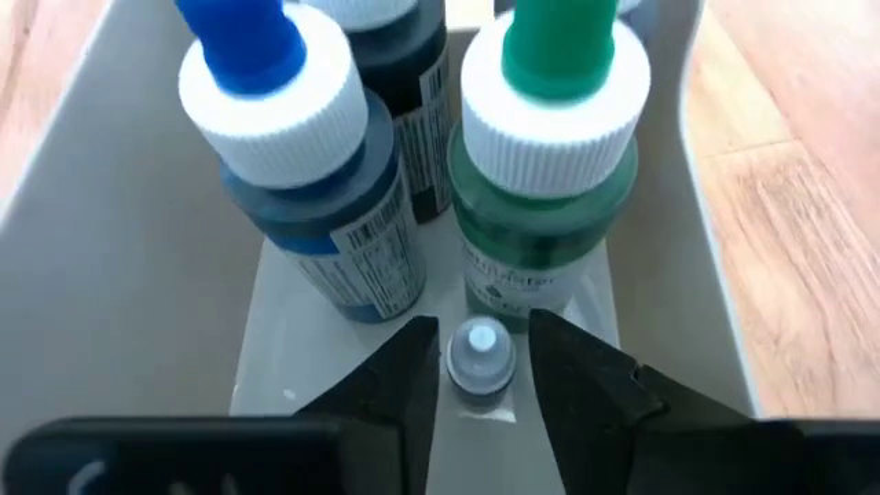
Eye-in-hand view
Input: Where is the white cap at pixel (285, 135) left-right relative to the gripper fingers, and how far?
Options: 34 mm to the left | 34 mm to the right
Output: 34 mm to the left
